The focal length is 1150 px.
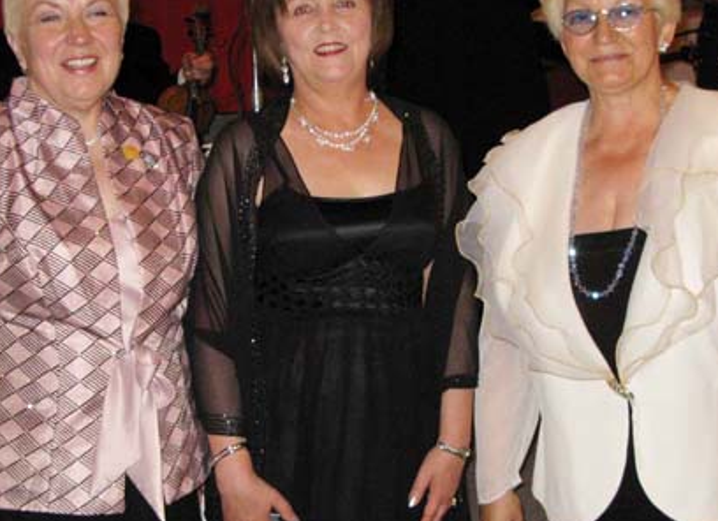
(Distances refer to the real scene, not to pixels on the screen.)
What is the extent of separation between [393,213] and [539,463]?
52 cm

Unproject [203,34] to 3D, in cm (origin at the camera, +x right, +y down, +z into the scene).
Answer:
(-52, -75, 384)

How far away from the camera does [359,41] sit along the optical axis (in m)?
2.09

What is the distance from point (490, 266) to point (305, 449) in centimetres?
47

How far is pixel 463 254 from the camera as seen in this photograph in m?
2.06

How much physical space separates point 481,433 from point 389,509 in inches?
8.4

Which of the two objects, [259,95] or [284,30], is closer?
[284,30]

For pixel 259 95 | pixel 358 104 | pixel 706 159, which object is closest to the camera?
pixel 706 159

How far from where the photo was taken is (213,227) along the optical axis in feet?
6.64

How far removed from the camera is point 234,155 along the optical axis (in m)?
2.06

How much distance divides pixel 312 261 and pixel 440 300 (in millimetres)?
276

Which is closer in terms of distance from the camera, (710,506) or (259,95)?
(710,506)

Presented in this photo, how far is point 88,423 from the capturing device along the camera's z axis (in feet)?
6.13

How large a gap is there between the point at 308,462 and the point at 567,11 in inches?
36.0

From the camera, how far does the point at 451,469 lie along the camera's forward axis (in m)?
2.10

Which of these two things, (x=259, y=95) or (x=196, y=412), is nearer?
(x=196, y=412)

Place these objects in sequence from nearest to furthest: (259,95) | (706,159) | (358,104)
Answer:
(706,159), (358,104), (259,95)

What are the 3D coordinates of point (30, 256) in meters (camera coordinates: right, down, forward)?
(-0.52, -0.01, 1.83)

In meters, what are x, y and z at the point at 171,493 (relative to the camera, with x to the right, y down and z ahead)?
(-0.32, 0.39, 1.96)

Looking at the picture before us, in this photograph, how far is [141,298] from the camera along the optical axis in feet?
6.20

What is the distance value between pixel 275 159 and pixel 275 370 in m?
0.38

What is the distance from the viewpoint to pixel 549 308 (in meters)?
1.87

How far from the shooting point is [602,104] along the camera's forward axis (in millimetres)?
1978
